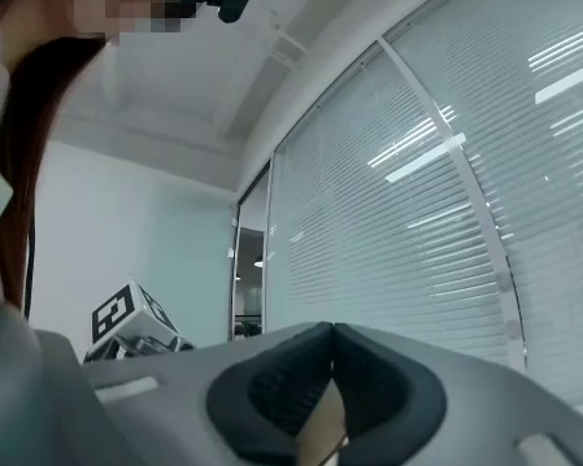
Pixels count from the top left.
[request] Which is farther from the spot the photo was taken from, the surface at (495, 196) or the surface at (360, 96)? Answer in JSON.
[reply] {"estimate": "surface at (360, 96)"}
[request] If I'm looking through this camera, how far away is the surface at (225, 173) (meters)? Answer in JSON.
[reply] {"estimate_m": 2.33}
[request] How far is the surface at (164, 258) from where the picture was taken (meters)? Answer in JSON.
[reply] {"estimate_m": 1.58}
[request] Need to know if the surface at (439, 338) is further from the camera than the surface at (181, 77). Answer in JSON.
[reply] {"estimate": false}
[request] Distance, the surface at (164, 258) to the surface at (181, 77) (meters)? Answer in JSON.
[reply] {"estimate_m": 1.88}
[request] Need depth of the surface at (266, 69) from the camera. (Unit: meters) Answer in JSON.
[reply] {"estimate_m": 1.68}
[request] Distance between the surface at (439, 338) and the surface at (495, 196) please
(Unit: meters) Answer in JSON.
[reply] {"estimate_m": 0.34}
